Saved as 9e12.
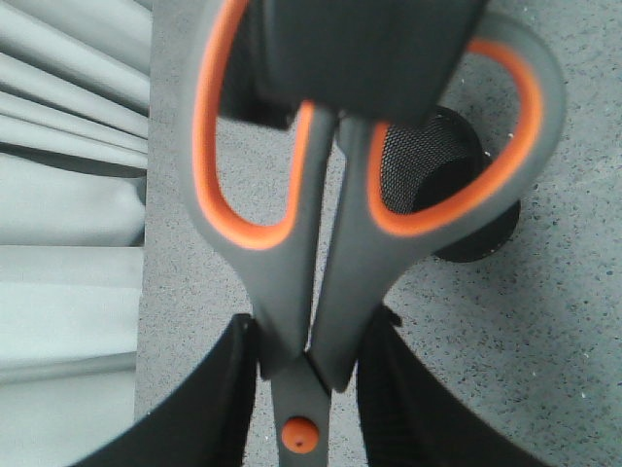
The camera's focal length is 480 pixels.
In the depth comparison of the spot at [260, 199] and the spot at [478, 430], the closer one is the spot at [478, 430].
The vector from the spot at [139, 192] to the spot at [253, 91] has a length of 594 mm.
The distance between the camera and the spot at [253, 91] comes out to 107 mm.
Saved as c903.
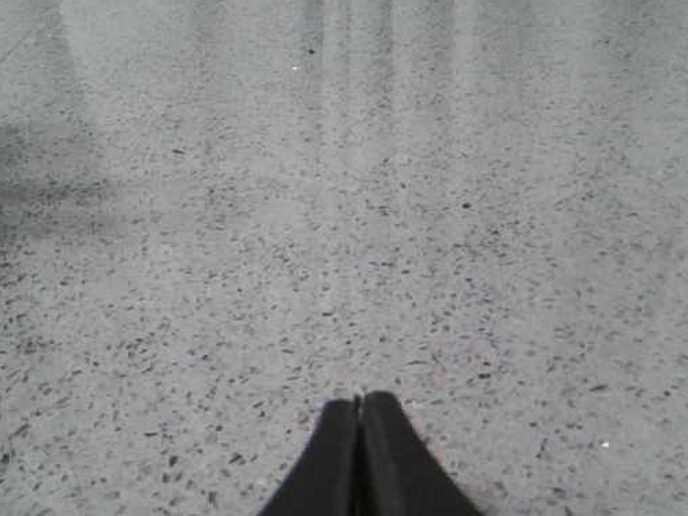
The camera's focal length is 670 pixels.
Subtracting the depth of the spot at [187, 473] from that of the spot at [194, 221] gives 87 mm.
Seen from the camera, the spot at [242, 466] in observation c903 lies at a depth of 159 mm.
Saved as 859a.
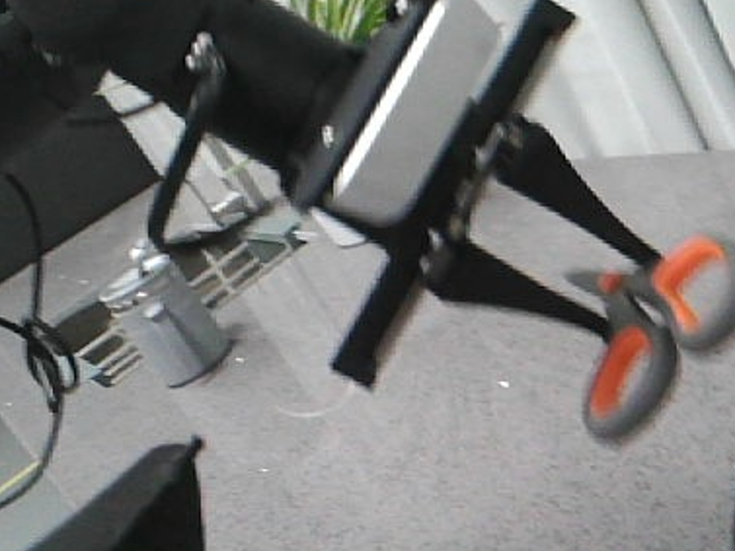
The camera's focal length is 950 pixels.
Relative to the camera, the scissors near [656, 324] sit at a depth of 328 mm.
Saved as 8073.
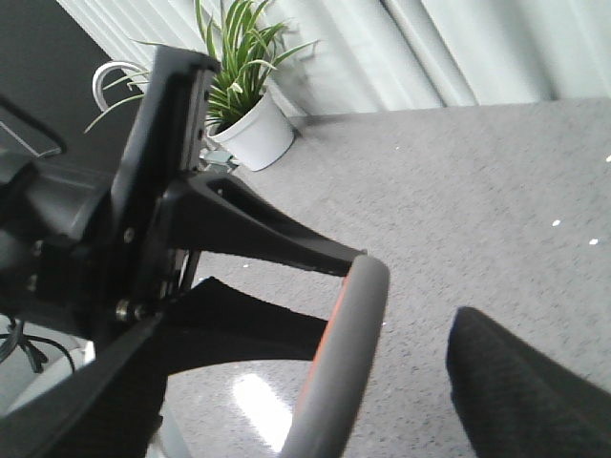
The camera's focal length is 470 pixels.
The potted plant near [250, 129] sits 1027 mm from the camera.
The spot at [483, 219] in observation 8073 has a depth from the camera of 540 mm.
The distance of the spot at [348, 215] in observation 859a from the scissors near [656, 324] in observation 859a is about 118 mm.
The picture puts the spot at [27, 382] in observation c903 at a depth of 186 mm.
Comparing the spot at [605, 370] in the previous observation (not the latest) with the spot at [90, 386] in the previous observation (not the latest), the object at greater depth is the spot at [90, 386] in the previous observation (not the latest).
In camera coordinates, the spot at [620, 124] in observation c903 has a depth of 283 mm.
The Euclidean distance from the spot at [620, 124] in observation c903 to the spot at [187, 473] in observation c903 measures 225 mm.
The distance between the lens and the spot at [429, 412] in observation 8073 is 410 mm.
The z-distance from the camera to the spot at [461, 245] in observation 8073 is 531 mm.
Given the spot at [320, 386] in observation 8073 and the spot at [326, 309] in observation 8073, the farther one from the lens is the spot at [326, 309] in observation 8073.
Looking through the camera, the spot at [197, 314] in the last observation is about 175 mm away.
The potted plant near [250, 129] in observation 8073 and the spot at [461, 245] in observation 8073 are 623 mm apart.
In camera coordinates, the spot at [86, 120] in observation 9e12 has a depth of 601 mm.
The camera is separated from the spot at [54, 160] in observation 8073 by 174 mm.
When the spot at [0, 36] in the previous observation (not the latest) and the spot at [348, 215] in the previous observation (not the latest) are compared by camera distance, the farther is the spot at [0, 36] in the previous observation (not the latest).
